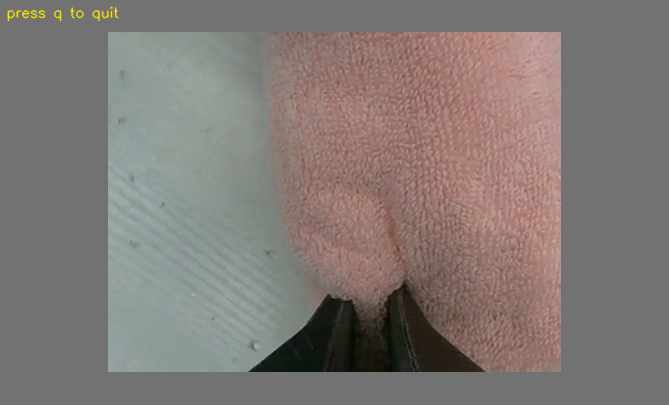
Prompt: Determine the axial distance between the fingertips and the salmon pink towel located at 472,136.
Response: 1.5 centimetres

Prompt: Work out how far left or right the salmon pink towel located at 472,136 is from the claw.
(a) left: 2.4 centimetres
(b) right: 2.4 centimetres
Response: (b)

